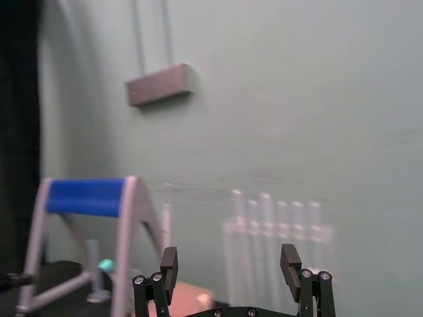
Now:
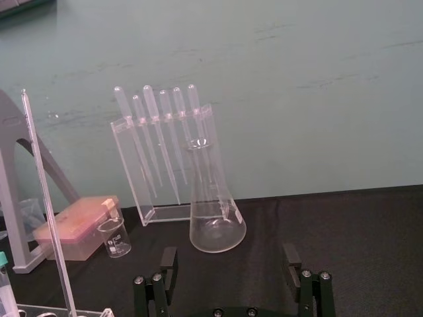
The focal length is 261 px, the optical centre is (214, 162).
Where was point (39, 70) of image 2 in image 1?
[165, 143]
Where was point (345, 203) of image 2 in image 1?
out of view
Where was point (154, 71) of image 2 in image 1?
[265, 159]
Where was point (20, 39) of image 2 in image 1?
[158, 118]
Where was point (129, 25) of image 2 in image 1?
[250, 116]
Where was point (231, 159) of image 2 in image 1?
[336, 265]
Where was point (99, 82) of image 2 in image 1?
[212, 160]
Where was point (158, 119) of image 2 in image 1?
[272, 231]
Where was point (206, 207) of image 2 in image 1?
out of view
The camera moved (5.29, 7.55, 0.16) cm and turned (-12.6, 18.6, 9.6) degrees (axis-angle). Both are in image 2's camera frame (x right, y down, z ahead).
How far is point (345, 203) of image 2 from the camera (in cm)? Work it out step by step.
In image 1: out of view, so can't triangulate
Estimated depth ≈ 41.7 cm
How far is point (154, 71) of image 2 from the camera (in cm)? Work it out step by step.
In image 1: (265, 159)
Lens distortion: small
With the camera's turn undone = (265, 159) rotated by (12.6, -18.6, -9.6) degrees = (174, 99)
Parallax in y = 99 − 71 = 28 px
Pixels from centre = 99 − 162 = -63 px
Depth = (focal length × move down − pixels from centre × move ahead) / parallax = (261 × 7.55 − (-63) × 0.16) / 28 = (1970.55 − (-10.08)) / 28 = 1980.63 / 28 = 70.7 cm
